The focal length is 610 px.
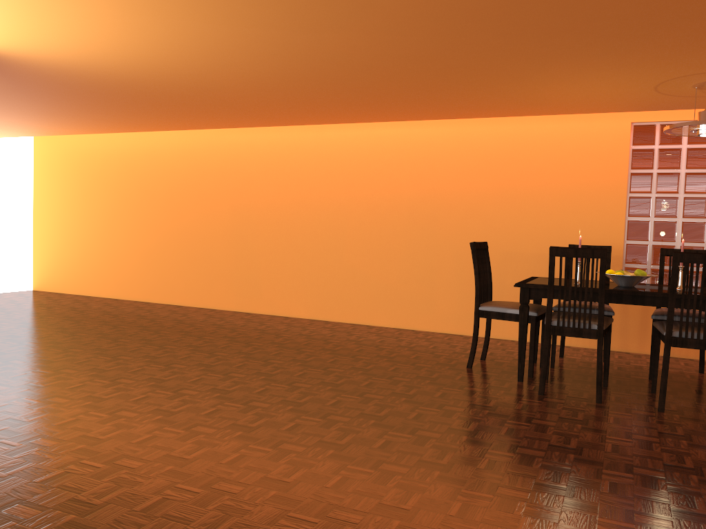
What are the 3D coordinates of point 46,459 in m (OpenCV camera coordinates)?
(-1.08, 0.69, 2.16)

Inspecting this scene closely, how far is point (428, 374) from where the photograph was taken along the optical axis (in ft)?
12.0

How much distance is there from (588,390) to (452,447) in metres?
1.35

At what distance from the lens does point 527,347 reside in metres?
4.65

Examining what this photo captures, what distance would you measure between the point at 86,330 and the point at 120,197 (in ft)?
7.46

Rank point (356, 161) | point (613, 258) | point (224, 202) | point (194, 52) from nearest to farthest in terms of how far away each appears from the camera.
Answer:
point (194, 52), point (613, 258), point (356, 161), point (224, 202)

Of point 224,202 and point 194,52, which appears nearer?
point 194,52

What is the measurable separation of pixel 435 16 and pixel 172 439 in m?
1.98

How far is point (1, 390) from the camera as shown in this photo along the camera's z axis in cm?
300

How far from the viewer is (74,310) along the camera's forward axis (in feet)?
18.8

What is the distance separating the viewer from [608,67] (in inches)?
122

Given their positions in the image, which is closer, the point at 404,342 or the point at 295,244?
the point at 404,342

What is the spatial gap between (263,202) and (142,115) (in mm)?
1379

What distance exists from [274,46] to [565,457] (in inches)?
87.7

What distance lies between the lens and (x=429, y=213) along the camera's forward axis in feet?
17.0

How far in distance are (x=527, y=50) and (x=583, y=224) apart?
2.18 meters

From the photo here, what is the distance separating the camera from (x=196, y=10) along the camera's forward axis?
97.4 inches

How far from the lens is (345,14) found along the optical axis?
8.07 ft

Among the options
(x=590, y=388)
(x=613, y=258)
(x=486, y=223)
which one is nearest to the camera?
(x=590, y=388)

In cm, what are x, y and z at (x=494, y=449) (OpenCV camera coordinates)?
(56, 73, 243)

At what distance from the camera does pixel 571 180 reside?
4.72 meters

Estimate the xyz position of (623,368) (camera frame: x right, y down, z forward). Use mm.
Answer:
(1786, 685, 4035)

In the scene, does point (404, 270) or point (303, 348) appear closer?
point (303, 348)
